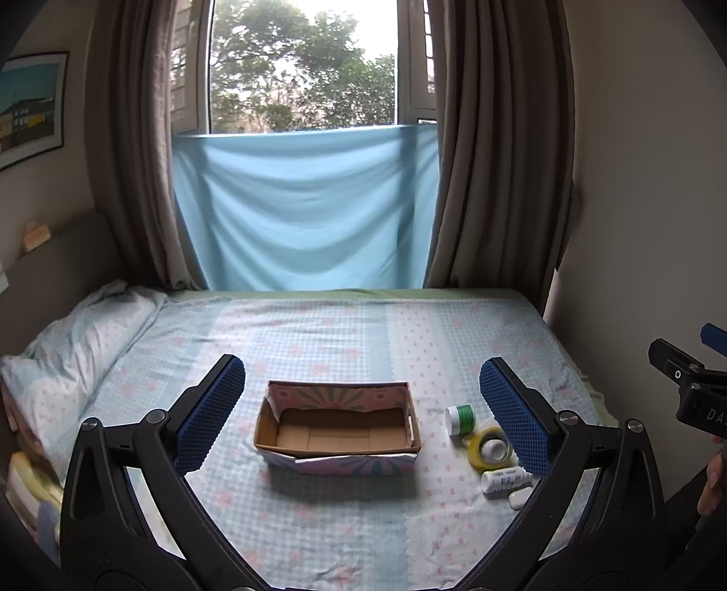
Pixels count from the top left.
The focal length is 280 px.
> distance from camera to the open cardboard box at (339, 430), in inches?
24.1 in
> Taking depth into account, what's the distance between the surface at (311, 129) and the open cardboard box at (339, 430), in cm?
106.2 cm
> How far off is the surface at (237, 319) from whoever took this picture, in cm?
97.5 cm
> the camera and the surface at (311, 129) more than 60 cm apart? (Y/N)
Y
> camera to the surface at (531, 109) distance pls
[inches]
29.6 in
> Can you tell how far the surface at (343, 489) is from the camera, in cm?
48.0 cm
